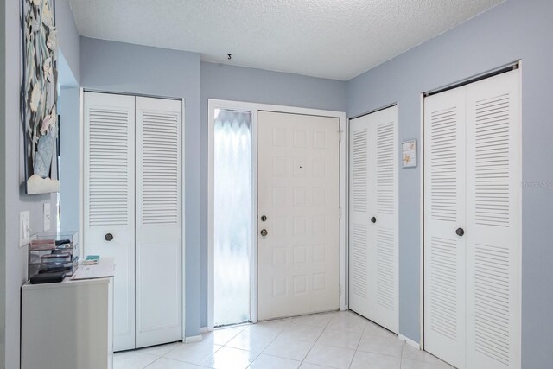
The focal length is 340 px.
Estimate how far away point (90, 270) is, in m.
1.63
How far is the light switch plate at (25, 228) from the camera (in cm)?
131.4
